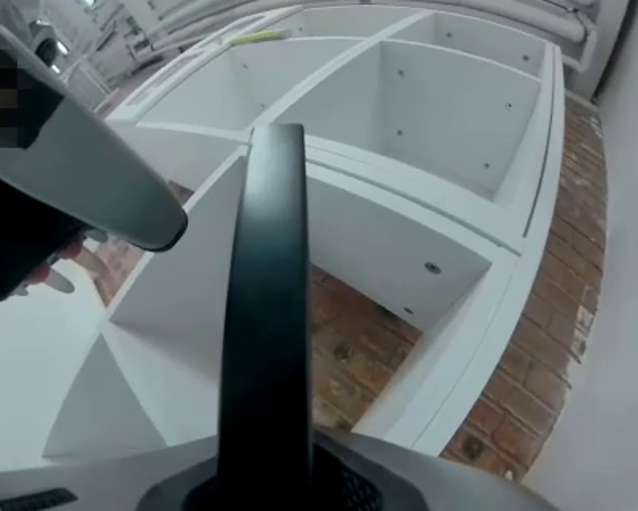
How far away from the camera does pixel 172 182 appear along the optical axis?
2.549ft

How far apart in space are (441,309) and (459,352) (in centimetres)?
12.1

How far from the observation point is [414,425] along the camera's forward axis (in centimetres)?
11.1

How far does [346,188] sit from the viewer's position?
0.630 ft

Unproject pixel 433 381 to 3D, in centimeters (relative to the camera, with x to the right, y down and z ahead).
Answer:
(6.7, 6.9, 12.0)

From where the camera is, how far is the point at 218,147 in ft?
1.006

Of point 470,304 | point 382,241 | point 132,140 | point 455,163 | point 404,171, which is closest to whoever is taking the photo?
point 470,304

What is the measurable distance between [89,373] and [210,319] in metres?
0.176

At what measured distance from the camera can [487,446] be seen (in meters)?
0.300

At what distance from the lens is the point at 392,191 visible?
18.4 centimetres

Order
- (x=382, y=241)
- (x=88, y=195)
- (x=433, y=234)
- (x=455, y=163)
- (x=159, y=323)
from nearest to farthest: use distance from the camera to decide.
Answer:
(x=88, y=195)
(x=433, y=234)
(x=382, y=241)
(x=159, y=323)
(x=455, y=163)

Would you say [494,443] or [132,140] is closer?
[494,443]

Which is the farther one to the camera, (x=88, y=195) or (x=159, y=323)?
(x=159, y=323)

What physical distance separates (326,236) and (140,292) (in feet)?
0.711

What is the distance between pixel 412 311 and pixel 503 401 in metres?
0.286

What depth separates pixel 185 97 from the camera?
0.497 metres

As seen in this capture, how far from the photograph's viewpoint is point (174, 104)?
483 mm

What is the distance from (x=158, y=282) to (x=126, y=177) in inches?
8.10

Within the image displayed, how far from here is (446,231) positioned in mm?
159

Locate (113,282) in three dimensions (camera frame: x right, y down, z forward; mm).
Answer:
(-694, 68, 647)

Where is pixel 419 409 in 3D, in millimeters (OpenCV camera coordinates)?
(59, 84, 114)

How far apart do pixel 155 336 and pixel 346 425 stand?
344mm
